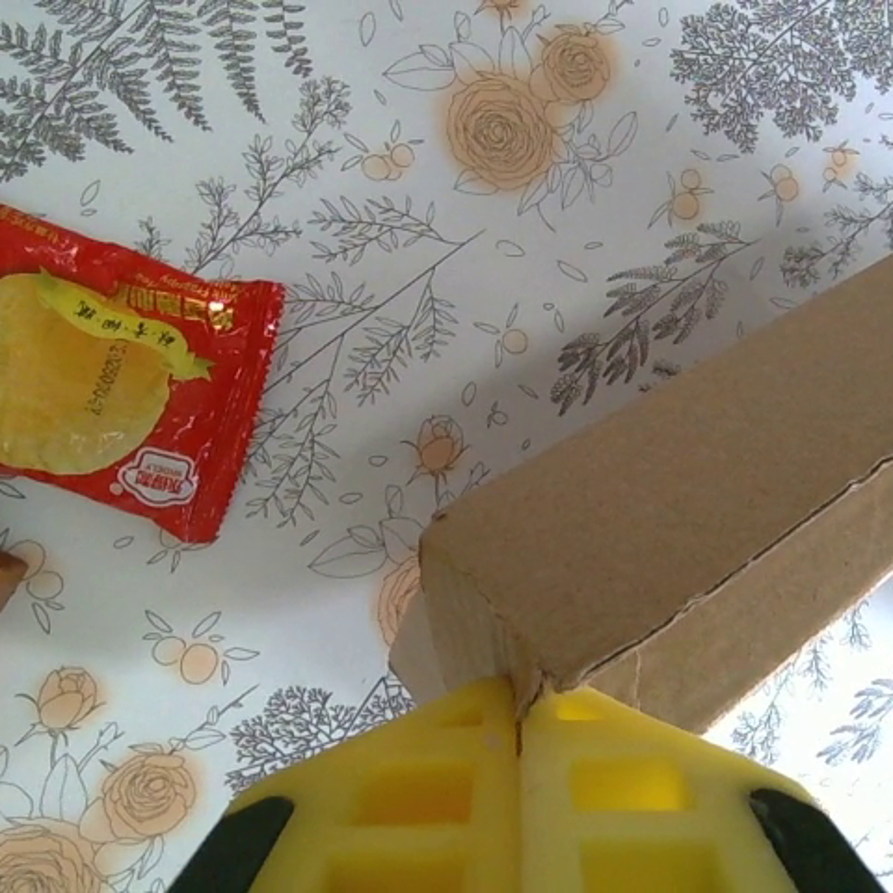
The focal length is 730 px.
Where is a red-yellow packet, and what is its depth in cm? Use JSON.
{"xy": [66, 363], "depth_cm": 21.0}
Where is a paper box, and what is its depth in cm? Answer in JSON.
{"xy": [745, 505], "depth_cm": 10.0}
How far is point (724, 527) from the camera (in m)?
0.097
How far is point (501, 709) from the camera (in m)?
0.081
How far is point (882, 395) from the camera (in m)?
0.122
